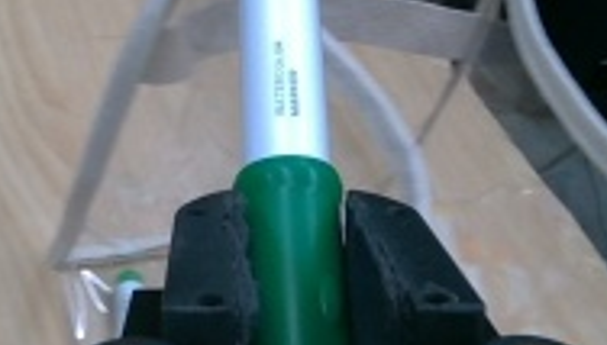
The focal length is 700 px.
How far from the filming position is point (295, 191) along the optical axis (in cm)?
10.8

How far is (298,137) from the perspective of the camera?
12.0 cm

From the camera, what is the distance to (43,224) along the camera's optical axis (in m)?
0.371

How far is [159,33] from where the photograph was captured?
235 mm

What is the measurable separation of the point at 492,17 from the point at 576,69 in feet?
5.143

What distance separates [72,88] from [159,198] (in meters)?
0.104

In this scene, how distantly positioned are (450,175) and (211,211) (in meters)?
0.437

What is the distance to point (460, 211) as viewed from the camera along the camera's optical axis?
19.74 inches

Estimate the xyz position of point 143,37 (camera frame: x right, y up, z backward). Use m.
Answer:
(-0.054, 0.046, -0.234)

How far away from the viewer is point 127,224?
388 millimetres

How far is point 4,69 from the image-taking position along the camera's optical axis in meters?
0.436

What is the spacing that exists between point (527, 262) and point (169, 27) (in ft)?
1.117

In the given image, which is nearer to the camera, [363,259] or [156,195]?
[363,259]

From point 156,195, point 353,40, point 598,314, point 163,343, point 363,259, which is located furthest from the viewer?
point 598,314

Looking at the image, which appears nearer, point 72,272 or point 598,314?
point 72,272

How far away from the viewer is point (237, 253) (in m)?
0.090

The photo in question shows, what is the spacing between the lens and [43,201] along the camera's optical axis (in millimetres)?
381

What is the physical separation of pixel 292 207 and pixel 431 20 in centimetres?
24.3

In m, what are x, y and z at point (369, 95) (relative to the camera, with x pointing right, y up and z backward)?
(0.018, 0.022, -0.202)

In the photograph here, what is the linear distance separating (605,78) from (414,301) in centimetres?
195.8

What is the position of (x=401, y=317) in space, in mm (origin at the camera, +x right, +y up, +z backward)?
(10, -16, -77)

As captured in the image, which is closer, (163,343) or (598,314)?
(163,343)

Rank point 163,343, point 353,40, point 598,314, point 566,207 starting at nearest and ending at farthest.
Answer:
point 163,343 → point 353,40 → point 598,314 → point 566,207
